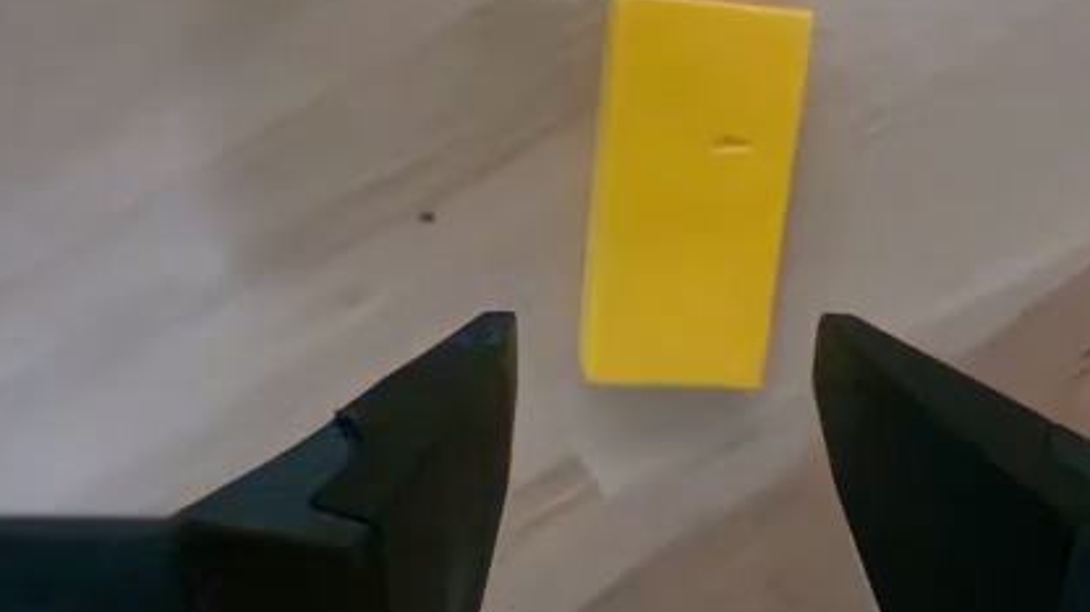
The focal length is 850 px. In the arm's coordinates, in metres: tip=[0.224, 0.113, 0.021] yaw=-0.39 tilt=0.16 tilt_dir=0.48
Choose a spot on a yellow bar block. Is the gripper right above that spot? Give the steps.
Yellow bar block: pixel (696, 221)
Where the gripper would land: (655, 298)
Gap right in the picture ≈ 0.007 m
Gap up in the picture ≈ 0.013 m
Picture right, in the arm's axes = (cos(yaw), sin(yaw)) = (cos(-0.39), sin(-0.39)) = (0.925, -0.380)
Picture up, in the arm's axes = (-sin(yaw), cos(yaw)) = (0.380, 0.925)
Move = gap right × picture right + gap up × picture up = 0.007 × (0.925, -0.380) + 0.013 × (0.380, 0.925) = (0.011, 0.009) m
Goal = tip + move = (0.224, 0.113) + (0.011, 0.009) = (0.235, 0.122) m
Distance to move = √(0.011² + 0.009²) = 0.014 m
Lined up (within 0.02 m)? 0.014 < 0.02, so yes
